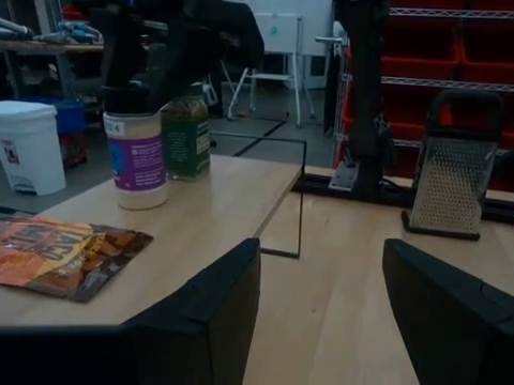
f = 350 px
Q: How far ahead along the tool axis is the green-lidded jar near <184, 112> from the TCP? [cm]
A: 28.7 cm ahead.
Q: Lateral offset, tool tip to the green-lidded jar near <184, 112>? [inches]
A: Around 5.1 in left.
